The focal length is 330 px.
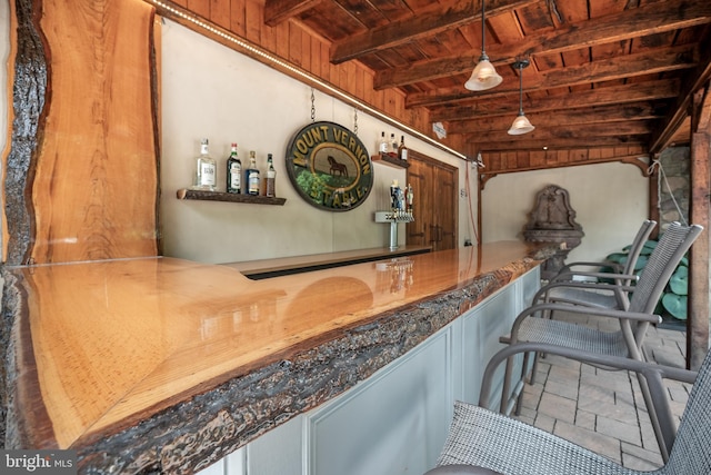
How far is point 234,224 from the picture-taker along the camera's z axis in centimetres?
207

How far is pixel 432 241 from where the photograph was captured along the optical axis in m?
4.43

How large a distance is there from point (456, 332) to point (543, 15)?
7.66 feet

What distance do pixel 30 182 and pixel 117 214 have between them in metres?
0.30

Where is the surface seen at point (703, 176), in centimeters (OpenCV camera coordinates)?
(291, -51, 279)

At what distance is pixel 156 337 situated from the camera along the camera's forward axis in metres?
0.43

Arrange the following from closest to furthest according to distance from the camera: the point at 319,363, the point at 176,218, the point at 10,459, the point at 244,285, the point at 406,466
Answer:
the point at 10,459 < the point at 319,363 < the point at 244,285 < the point at 406,466 < the point at 176,218

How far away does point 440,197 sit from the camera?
4.67m

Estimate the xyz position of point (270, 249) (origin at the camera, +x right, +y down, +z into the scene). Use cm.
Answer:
(-58, 8, 229)

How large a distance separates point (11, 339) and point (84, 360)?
18 cm

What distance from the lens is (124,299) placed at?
668mm

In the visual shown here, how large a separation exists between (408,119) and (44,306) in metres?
3.71

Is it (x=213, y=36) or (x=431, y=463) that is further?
(x=213, y=36)

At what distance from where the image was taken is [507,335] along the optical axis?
1.98 metres

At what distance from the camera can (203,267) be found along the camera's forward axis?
117 cm

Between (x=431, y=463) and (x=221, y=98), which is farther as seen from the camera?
(x=221, y=98)

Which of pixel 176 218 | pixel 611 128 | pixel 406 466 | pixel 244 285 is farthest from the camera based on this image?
pixel 611 128

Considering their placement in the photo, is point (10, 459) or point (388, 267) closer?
point (10, 459)

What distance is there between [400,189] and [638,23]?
204cm

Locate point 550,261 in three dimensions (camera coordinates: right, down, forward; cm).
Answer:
(311, 39, 532)

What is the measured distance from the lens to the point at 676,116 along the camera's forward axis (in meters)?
3.38

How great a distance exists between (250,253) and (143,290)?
142 cm

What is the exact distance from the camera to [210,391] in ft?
0.93
